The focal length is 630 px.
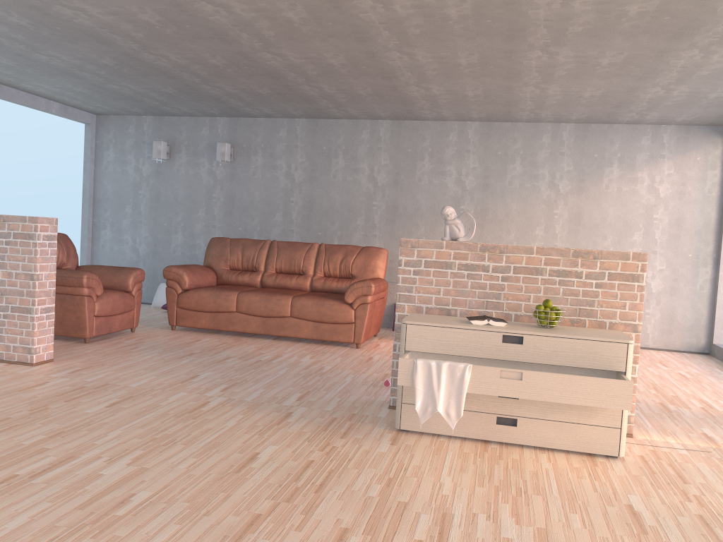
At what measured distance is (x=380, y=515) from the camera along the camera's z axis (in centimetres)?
237

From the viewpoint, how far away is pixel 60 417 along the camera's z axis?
332 cm

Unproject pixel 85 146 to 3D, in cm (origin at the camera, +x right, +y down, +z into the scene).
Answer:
(-367, -165, 830)

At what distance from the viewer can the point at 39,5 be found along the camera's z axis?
4.21 meters

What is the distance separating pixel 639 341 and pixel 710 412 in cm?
122

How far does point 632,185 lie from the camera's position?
6.92 m

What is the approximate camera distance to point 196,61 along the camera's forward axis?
5377 millimetres

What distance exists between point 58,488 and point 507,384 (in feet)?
6.61

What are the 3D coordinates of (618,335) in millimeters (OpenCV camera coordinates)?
(1349, 340, 3292)

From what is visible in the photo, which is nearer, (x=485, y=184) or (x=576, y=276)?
(x=576, y=276)

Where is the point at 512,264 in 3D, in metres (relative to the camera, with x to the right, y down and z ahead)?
(0.89, -0.04, 3.68)

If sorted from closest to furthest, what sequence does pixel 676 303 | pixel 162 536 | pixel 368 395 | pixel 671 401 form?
pixel 162 536 → pixel 368 395 → pixel 671 401 → pixel 676 303

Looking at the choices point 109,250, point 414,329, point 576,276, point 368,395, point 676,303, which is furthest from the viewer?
point 109,250

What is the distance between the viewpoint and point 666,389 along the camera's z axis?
490cm

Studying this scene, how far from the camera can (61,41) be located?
5006 mm

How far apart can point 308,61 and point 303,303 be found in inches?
86.6

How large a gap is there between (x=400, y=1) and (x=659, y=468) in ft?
9.66

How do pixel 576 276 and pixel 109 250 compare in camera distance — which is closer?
pixel 576 276

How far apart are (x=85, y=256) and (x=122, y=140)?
162 centimetres

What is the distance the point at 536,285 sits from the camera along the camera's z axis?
366 cm

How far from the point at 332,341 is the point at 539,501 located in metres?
3.51

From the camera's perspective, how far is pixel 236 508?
236 cm

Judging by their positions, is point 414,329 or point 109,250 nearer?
point 414,329
